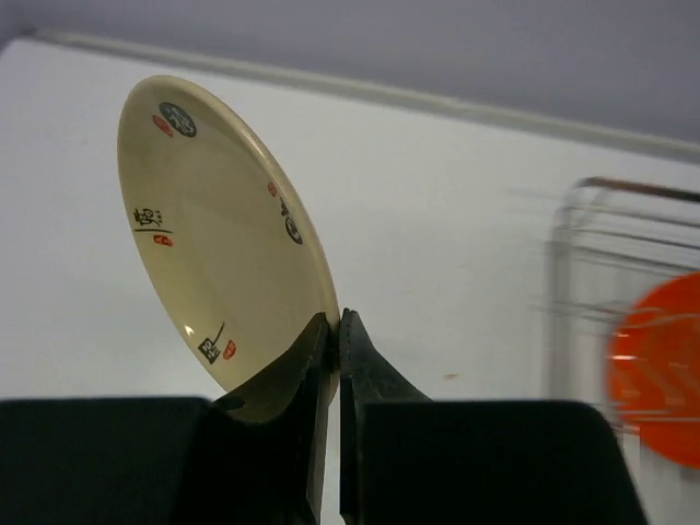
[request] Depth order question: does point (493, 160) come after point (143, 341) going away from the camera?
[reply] yes
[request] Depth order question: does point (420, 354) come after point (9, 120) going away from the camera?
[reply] no
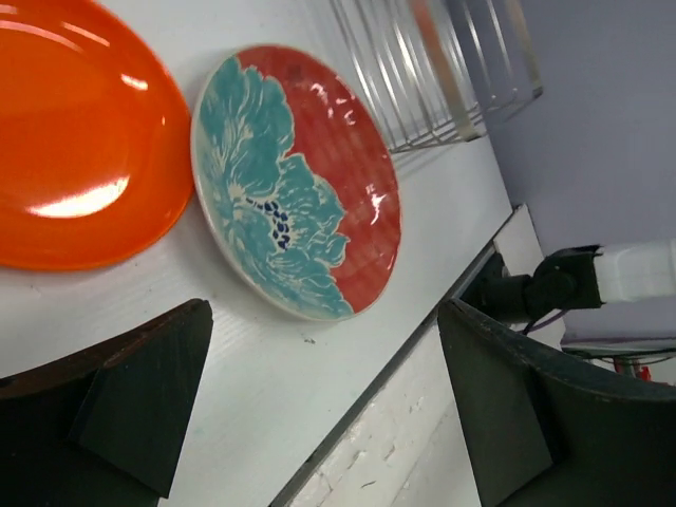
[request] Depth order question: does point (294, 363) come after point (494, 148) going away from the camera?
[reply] no
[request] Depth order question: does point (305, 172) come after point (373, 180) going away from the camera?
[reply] no
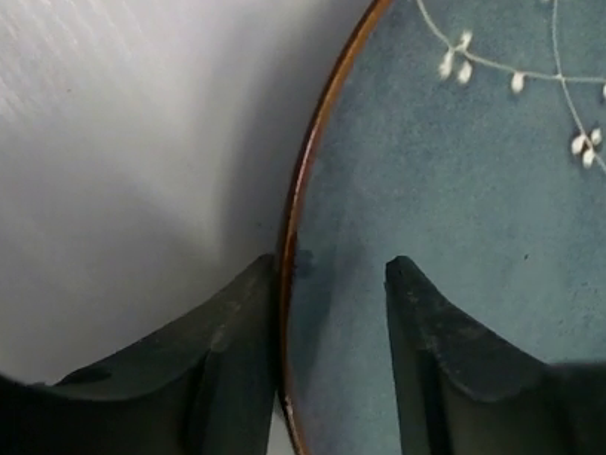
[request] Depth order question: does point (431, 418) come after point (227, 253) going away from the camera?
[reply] no
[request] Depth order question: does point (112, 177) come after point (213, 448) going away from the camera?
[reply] yes
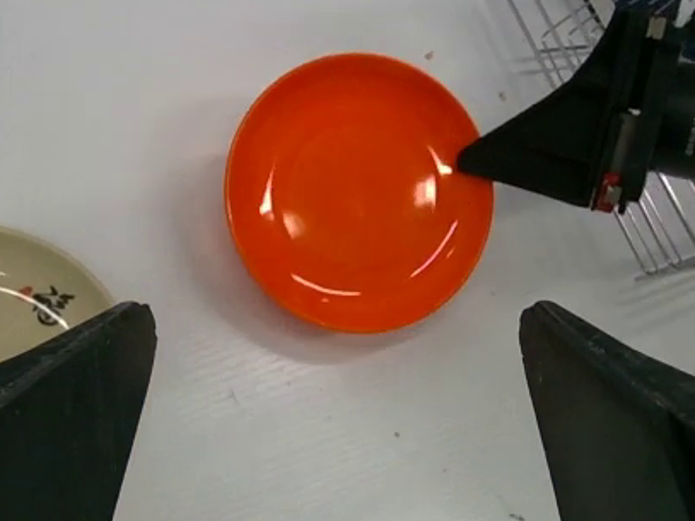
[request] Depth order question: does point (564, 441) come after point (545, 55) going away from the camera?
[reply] no
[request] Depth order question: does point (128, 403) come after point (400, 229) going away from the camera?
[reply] no
